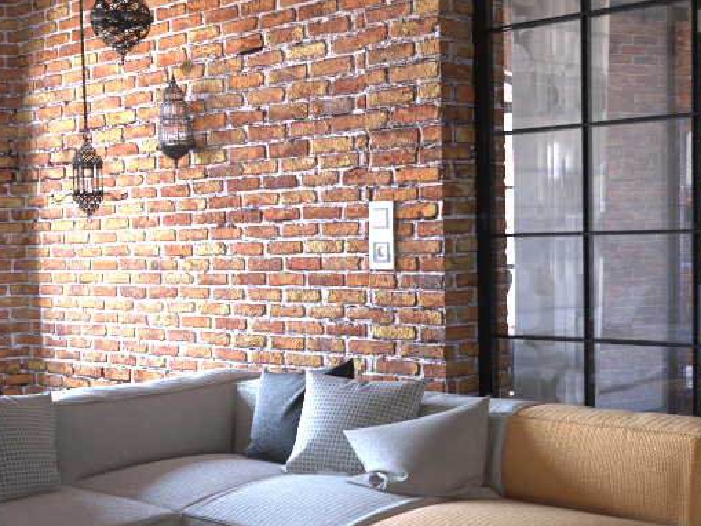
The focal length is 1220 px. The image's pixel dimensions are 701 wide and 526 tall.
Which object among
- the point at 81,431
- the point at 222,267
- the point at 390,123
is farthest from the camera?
the point at 222,267

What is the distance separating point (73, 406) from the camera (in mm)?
4340

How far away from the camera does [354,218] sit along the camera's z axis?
479 centimetres

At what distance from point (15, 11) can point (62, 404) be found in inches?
115

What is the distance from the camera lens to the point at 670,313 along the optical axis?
159 inches

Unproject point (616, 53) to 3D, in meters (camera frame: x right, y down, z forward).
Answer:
(0.90, -0.71, 4.17)

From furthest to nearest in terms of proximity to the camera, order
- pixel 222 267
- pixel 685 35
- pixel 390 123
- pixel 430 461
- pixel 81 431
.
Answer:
1. pixel 222 267
2. pixel 390 123
3. pixel 81 431
4. pixel 685 35
5. pixel 430 461

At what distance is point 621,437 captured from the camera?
355 centimetres

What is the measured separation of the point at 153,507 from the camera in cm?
380

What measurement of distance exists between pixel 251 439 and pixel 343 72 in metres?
1.47

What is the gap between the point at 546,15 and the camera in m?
4.37

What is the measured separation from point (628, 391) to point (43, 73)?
142 inches

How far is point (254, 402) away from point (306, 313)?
19.2 inches

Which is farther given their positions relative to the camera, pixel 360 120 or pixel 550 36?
pixel 360 120

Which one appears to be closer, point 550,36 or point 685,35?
point 685,35

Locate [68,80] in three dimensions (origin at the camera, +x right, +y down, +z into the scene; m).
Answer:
(-1.41, -0.91, 6.17)

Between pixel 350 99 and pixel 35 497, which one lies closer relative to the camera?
pixel 35 497

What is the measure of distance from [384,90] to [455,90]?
0.95 feet

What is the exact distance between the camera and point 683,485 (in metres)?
3.39

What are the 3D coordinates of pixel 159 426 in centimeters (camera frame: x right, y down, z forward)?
(-71, 61, 451)

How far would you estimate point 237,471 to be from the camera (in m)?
4.12

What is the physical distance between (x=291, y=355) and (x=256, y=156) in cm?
85

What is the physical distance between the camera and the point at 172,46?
5559 mm
